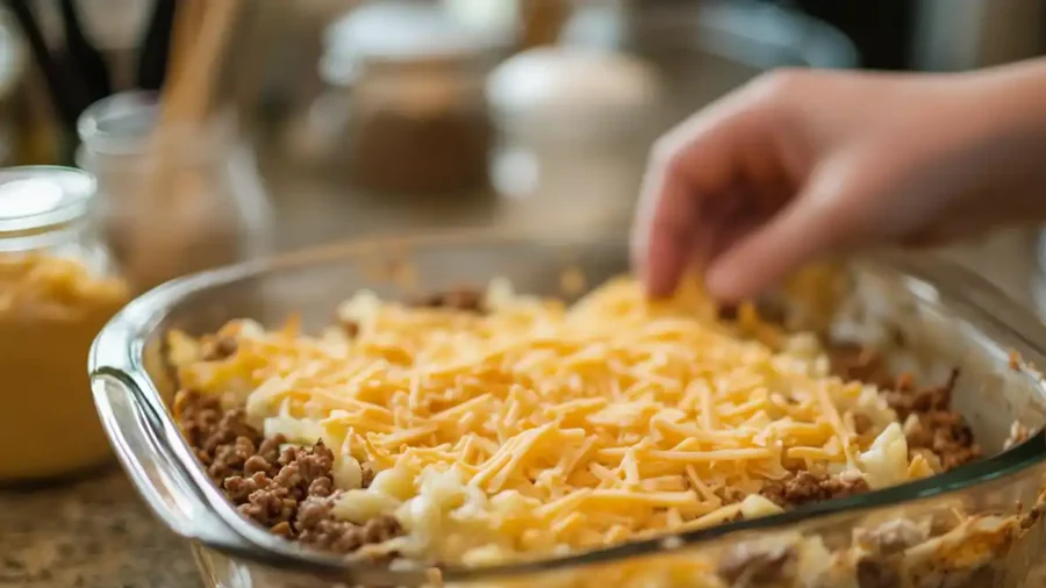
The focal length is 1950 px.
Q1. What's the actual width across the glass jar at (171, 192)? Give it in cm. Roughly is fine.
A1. 8

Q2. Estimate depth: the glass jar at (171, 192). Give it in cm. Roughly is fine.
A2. 73

